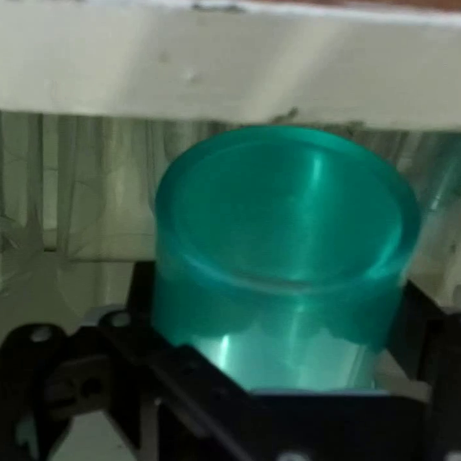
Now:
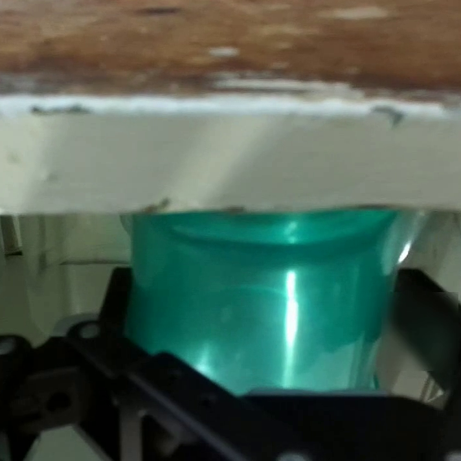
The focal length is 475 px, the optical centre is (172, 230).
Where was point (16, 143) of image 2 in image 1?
[170, 40]
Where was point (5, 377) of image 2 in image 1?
on the gripper
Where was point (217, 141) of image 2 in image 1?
[353, 49]
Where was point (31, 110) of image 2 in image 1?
[192, 6]
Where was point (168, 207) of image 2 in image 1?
[295, 118]
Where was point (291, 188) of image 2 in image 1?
[411, 103]
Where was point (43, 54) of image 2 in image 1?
out of view
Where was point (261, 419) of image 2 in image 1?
on the gripper
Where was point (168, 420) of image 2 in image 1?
on the gripper
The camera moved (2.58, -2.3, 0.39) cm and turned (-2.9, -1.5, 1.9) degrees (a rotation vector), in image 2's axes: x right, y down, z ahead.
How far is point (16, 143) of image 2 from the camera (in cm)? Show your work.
Same point in image 1: (170, 40)
Lens distortion: small
Without the rotation = (170, 40) rotated by (2.9, 1.5, -1.9) degrees = (176, 11)
Disparity in x = 176 − 16 = 160 px
Pixels from centre = 176 − 172 = 4 px
Depth = (focal length × move right − pixels from centre × move ahead) / disparity = (475 × 2.58 − 4 × 0.39) / 160 = (1225.5 − 1.56) / 160 = 1223.94 / 160 = 7.6 cm
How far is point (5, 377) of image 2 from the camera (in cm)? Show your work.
Same point in image 1: it moves with the camera, so can't triangulate
Depth ≈ 9.6 cm
